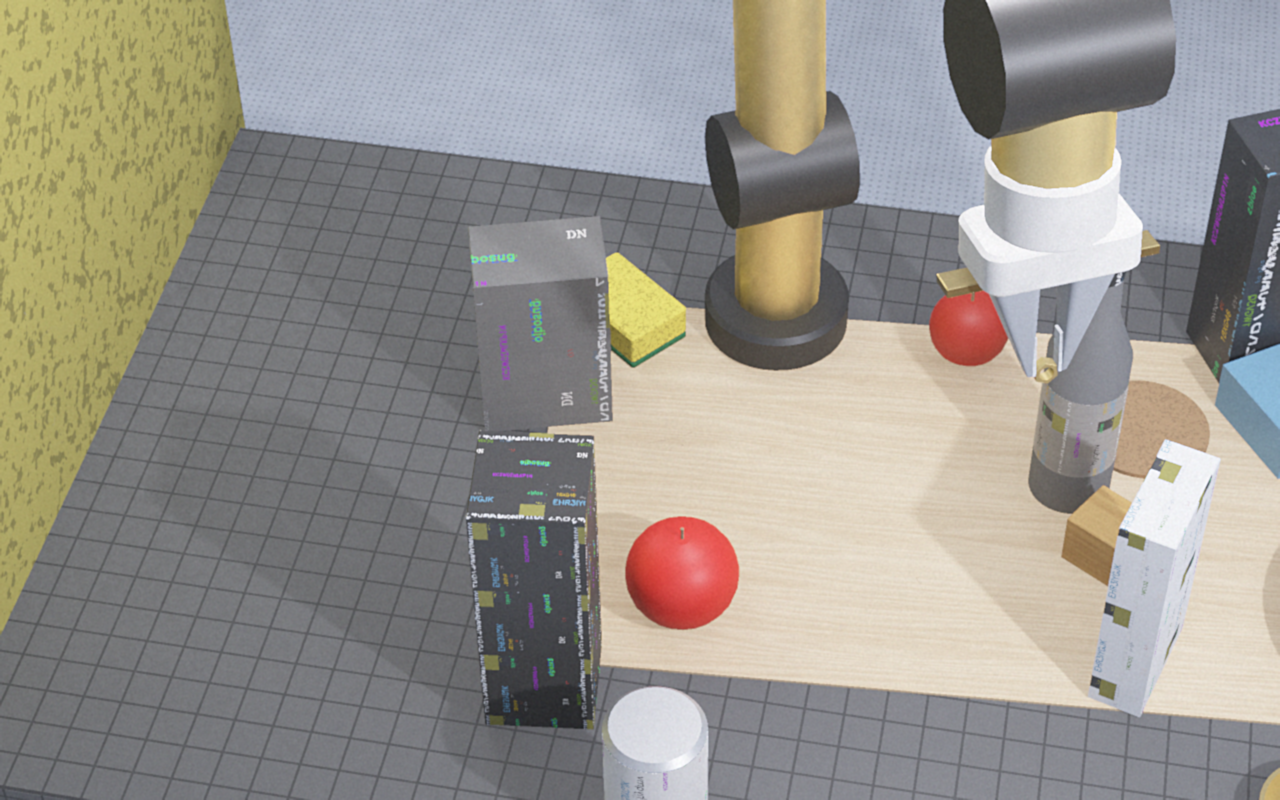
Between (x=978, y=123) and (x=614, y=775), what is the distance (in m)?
0.501

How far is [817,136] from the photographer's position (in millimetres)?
1840

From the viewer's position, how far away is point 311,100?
3506 mm

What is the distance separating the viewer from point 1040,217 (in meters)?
1.336

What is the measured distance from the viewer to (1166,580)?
1626 mm

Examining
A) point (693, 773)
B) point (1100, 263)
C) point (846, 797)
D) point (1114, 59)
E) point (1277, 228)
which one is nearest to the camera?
point (1114, 59)

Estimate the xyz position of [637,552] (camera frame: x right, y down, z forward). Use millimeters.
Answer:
(-2, 105, 1757)

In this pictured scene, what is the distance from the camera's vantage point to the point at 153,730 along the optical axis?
68.37 inches

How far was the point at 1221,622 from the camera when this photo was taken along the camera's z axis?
178.6 cm

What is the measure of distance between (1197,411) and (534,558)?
58.9 cm

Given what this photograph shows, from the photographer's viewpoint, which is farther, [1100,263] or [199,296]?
[199,296]

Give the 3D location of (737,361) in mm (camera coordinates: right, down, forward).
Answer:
(75, -30, 1963)

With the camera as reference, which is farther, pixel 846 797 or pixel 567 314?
pixel 567 314

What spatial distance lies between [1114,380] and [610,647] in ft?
1.298

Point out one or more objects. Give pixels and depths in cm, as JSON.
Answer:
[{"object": "sponge", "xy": [640, 314], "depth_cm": 196.1}, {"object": "box", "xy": [542, 323], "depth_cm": 184.4}]

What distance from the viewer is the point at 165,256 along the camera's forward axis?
6.665 ft

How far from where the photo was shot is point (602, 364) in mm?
1881

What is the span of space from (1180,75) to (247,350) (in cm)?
190.2
